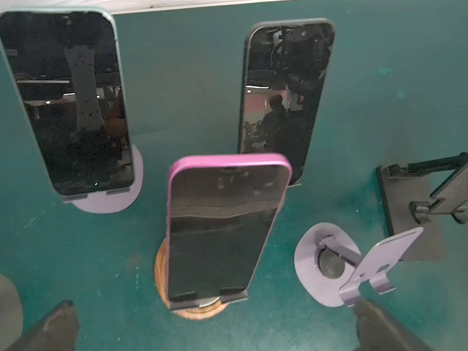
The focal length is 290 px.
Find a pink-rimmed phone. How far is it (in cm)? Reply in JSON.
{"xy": [224, 191], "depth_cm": 16.5}
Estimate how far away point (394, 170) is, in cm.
36.9
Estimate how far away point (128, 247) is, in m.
0.306
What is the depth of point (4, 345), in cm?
26.4
